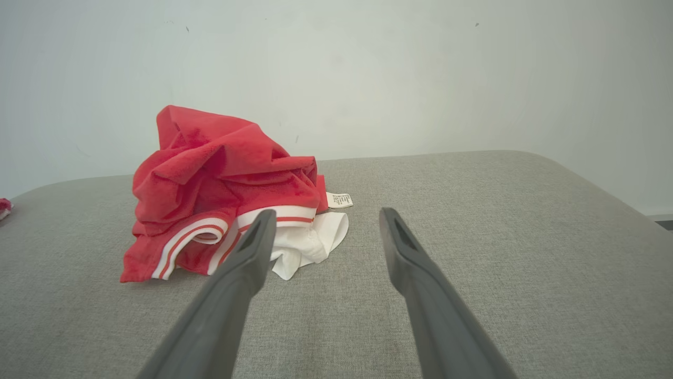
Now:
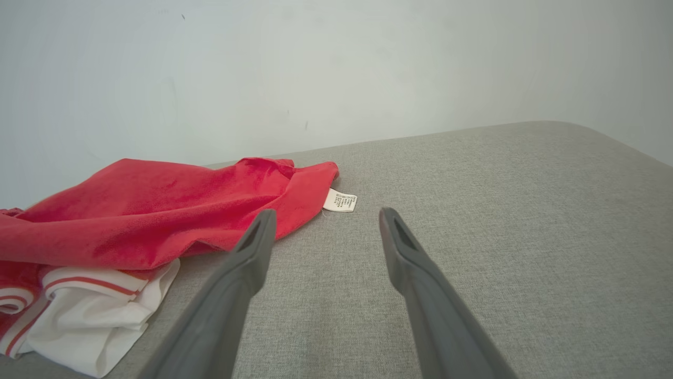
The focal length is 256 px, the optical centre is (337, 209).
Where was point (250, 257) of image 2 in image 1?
on the gripper
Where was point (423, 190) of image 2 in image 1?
[397, 205]
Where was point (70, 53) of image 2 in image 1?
[71, 51]
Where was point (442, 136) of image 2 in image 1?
[420, 158]
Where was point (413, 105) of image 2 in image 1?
[397, 127]
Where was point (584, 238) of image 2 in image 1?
[528, 253]
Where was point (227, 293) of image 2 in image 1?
on the gripper
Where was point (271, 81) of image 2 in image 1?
[266, 95]
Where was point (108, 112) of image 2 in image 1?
[103, 111]
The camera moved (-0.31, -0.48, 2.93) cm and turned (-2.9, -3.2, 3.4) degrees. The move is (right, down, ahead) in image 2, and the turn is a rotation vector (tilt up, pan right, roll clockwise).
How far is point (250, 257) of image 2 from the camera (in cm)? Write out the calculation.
Same point in image 1: it moves with the camera, so can't triangulate
Depth ≈ 8.3 cm
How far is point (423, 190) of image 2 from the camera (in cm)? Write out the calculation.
Same point in image 1: (397, 205)
Lens distortion: small
Corrected for the turn = (397, 205) rotated by (2.9, 3.2, -3.4) degrees = (412, 188)
Parallax in x = 412 − 423 = -11 px
Pixels from centre = 412 − 337 = 75 px
Depth = (focal length × move right − pixels from centre × move ahead) ÷ parallax = (256 × (-0.31) − 75 × 2.93) ÷ (-11) = (-79.36 − 219.75) ÷ (-11) = -299.11 ÷ (-11) = 27.2 cm
